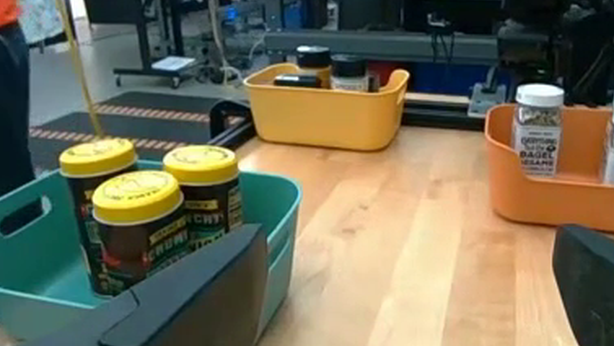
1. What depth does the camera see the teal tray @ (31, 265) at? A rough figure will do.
38cm from the camera.
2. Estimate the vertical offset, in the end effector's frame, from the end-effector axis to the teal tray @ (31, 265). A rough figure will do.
That's 15cm down, gripper frame.
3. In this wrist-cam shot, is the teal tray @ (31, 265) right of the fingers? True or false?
False
